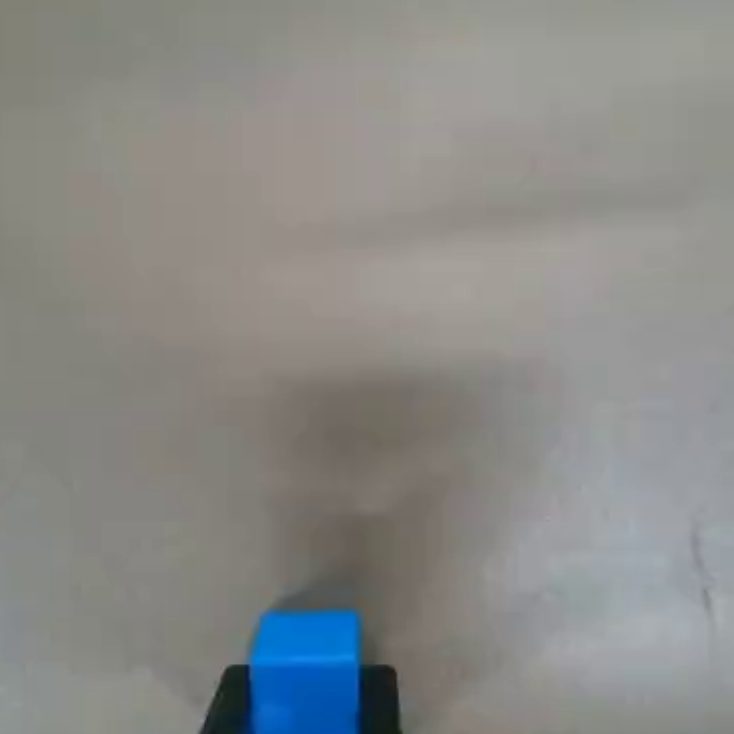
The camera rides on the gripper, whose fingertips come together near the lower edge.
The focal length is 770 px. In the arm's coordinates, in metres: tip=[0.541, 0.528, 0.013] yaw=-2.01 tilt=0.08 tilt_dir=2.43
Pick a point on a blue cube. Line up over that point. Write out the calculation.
Blue cube: pixel (306, 713)
Spot straight below the gripper: (315, 698)
Gap right in the image ≈ 0.000 m
Gap up in the image ≈ 0.009 m
Image right, in the arm's axes = (cos(yaw), sin(yaw)) = (cos(-2.01), sin(-2.01)) = (-0.425, -0.905)
Image up, in the arm's axes = (-sin(yaw), cos(yaw)) = (0.905, -0.425)
Move = gap right · image right + gap up · image up = 0.000 · (-0.425, -0.905) + 0.009 · (0.905, -0.425) = (0.008, -0.004) m
New position = tip + move = (0.541, 0.528) + (0.008, -0.004) = (0.549, 0.524) m
Distance to move = √(0.008² + (-0.004)²) = 0.009 m
Already lined up (within 0.02 m)? 0.009 < 0.02, so yes
